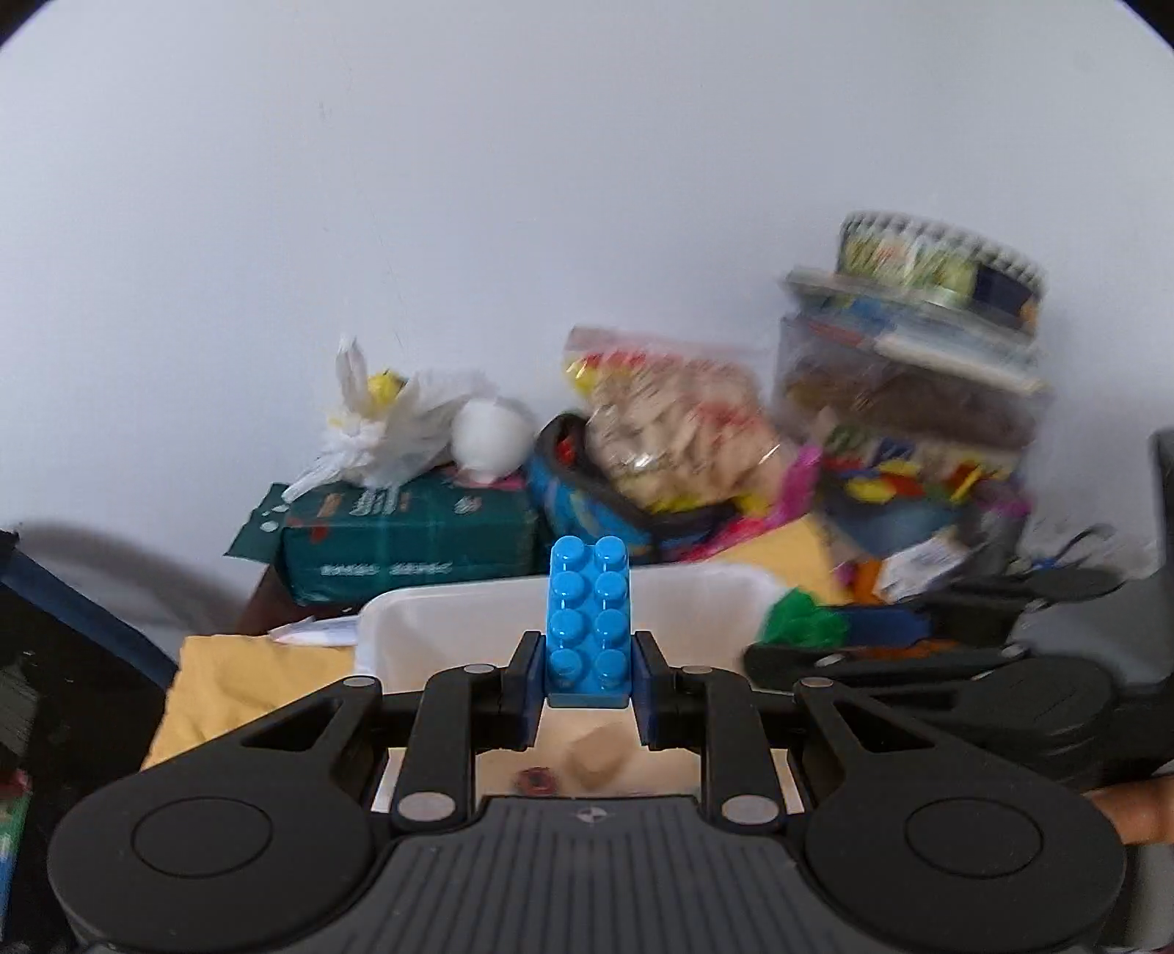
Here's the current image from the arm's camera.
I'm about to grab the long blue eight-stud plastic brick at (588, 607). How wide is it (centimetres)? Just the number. 2.2
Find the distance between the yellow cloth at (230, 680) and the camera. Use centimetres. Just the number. 35.2
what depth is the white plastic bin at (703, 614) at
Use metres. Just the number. 0.387
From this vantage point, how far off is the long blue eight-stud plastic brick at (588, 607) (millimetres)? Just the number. 149
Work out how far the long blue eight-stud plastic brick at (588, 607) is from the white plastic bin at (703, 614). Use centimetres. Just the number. 25.6
